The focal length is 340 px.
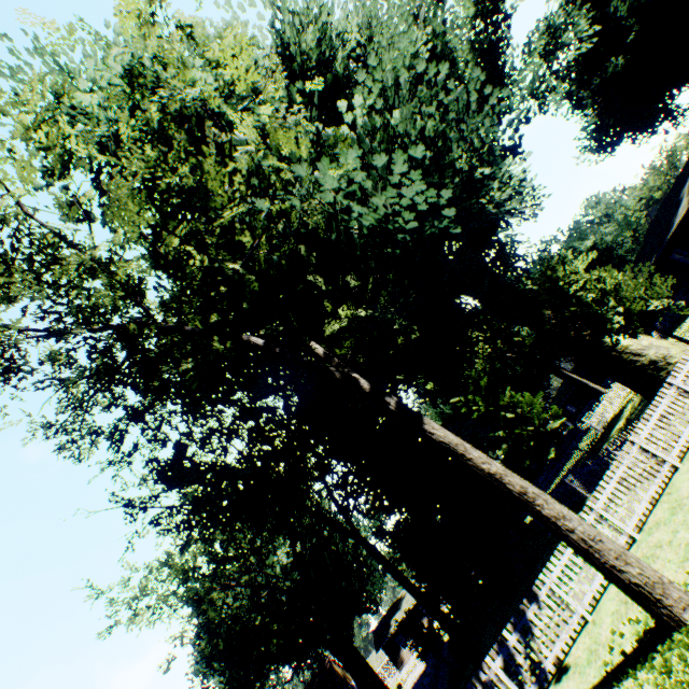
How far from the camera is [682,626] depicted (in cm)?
548

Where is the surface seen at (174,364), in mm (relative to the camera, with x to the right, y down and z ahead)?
(-5795, 681, 11773)

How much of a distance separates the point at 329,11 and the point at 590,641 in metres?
26.9

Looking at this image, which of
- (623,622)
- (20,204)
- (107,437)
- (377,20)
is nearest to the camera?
(623,622)

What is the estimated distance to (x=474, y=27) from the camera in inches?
1031

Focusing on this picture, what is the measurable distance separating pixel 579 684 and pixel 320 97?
27.2 metres

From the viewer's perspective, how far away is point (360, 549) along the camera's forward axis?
44594mm

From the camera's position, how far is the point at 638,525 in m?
9.52

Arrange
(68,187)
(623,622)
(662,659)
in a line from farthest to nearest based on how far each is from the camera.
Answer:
1. (68,187)
2. (623,622)
3. (662,659)

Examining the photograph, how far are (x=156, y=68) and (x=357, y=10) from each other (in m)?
17.9

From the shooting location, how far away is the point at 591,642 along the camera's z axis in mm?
7914

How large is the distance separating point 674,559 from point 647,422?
4.99 meters

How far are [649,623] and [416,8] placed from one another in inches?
1389

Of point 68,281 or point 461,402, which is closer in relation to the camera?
point 68,281

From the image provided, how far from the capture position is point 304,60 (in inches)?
773

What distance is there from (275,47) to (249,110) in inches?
295

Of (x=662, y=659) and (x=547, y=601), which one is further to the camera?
(x=547, y=601)

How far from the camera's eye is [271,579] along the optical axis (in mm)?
36875

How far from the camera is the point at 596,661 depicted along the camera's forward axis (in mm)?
7188

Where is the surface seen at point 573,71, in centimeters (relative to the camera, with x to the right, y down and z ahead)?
(2785, -3322, 4194)

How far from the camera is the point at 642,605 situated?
231 inches

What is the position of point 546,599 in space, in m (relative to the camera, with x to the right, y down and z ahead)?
(5.38, 6.78, 9.18)

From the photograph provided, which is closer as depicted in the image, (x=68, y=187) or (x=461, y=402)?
(x=68, y=187)
